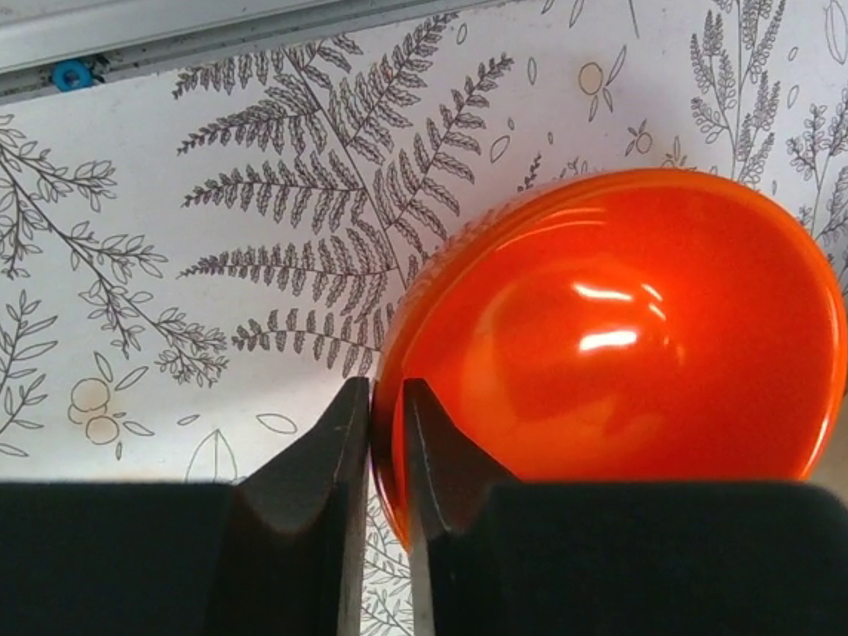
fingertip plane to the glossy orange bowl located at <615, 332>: 0.9 inches
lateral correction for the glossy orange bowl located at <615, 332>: right by 2.4 inches
